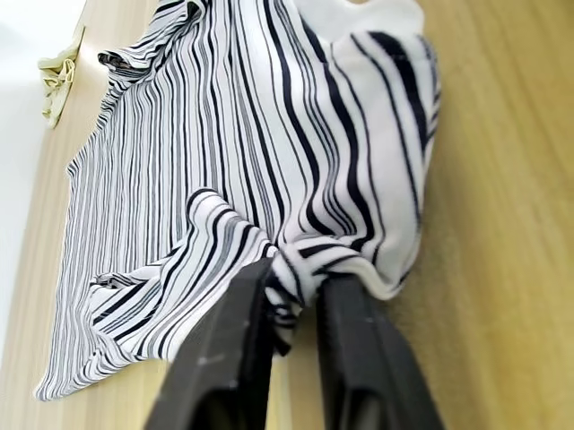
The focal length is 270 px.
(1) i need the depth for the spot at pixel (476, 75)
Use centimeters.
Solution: approx. 9.5 centimeters
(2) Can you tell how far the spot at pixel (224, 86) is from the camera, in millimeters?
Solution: approx. 168 millimeters
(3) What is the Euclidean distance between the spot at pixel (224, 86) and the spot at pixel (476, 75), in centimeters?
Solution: approx. 13.3 centimeters
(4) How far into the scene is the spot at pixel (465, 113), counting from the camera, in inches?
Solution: approx. 3.7 inches
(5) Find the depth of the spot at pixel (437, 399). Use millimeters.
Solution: approx. 86 millimeters
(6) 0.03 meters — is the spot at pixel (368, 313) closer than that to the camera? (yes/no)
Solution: no
